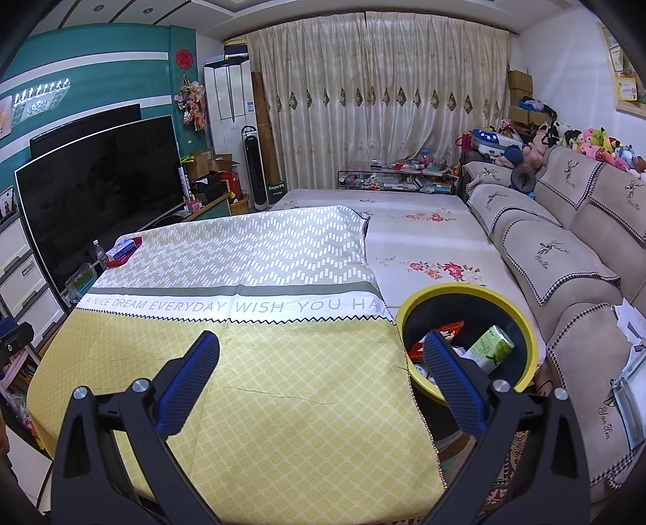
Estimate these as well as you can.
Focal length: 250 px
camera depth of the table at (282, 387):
0.21 metres
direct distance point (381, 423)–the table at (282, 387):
0.10 metres
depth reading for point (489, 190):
1.42 metres
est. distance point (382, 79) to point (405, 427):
2.87 metres
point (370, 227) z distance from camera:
1.64 metres
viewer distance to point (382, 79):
2.04 metres
